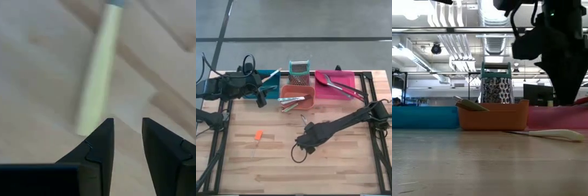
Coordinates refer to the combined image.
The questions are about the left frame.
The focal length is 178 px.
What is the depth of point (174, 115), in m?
0.182
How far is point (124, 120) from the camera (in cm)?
17.2
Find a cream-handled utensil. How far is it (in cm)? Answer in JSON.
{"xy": [98, 71], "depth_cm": 15.3}
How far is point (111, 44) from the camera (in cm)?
15.0
